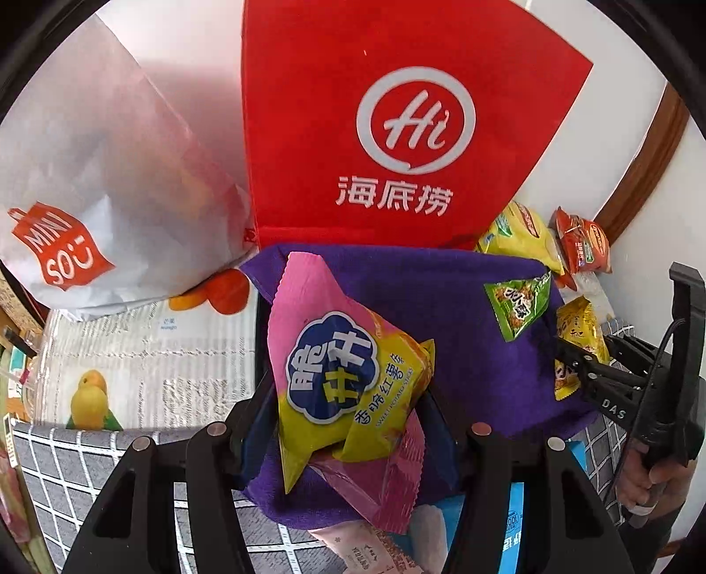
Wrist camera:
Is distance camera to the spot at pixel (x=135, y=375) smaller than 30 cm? yes
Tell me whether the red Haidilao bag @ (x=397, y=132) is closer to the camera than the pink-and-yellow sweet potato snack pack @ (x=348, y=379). no
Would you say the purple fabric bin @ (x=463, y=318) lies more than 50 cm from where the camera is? no
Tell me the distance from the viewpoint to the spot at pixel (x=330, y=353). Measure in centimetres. ~8.9 cm
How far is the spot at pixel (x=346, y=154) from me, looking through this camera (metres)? ~0.164 m
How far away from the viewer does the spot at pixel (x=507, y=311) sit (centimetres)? ~25.6 cm
